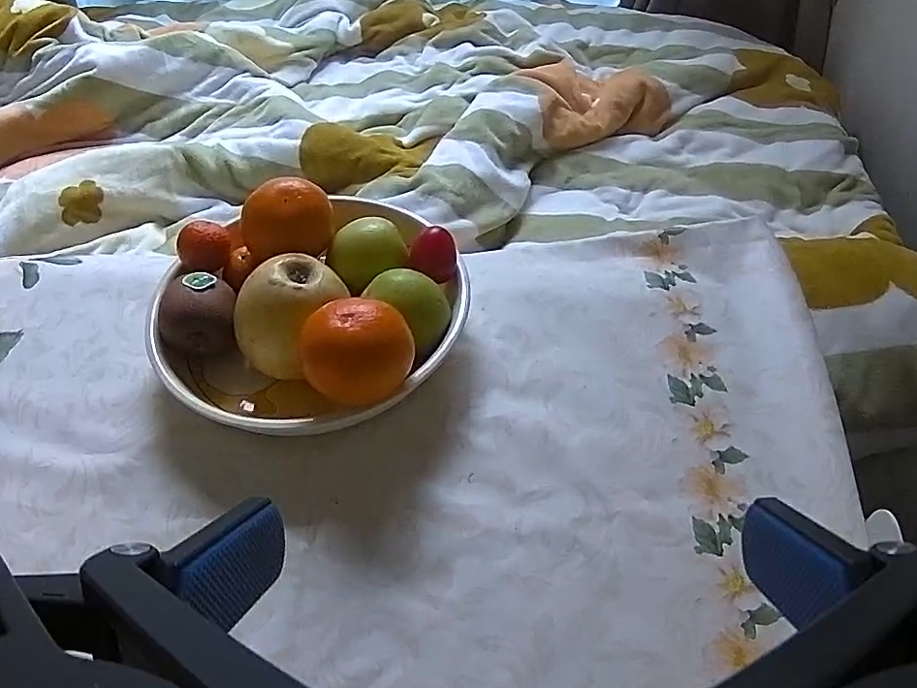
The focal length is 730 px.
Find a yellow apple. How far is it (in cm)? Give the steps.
Location: (285, 313)
Opposite edges: (253, 367), (315, 257)
Apparent size = √((315 - 253)² + (367 - 257)²) = 126 px
Actual size ≈ 7.0 cm
Distance from the camera = focal length × actual size / apparent size = 730 × 7.0 / 126 = 40.6 cm
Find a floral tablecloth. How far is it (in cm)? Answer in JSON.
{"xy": [576, 437], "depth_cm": 39.1}
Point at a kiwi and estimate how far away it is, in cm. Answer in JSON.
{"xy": [195, 313], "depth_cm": 38.4}
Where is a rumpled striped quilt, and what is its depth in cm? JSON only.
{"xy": [207, 88], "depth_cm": 94.9}
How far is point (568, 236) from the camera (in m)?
0.787
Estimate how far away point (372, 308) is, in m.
0.351
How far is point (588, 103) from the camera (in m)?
0.955
